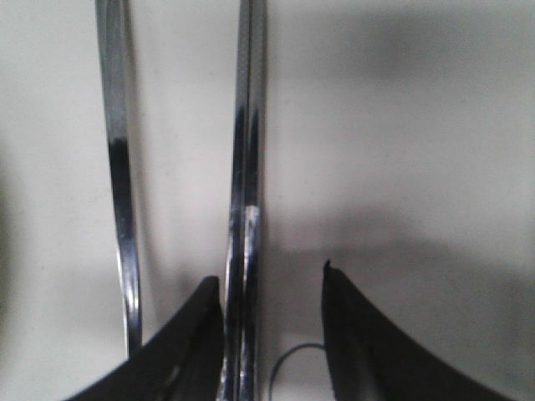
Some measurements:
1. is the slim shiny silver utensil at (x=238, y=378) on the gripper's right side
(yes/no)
No.
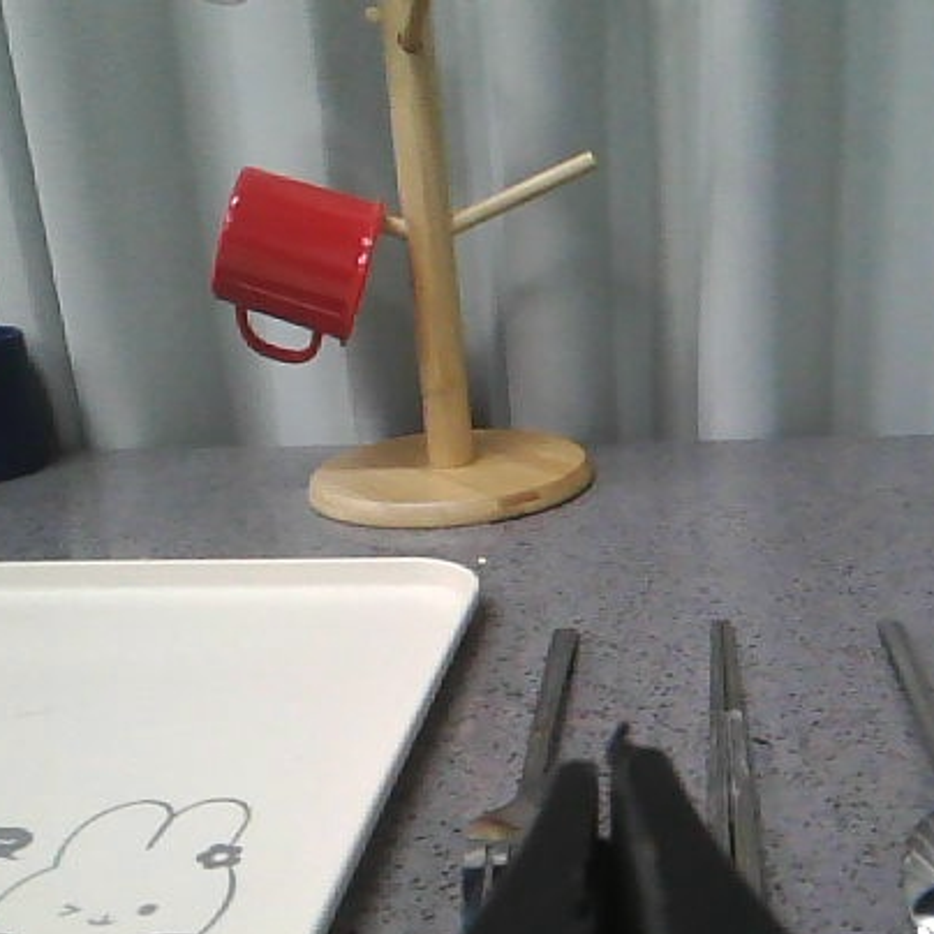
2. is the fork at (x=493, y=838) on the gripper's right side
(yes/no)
No.
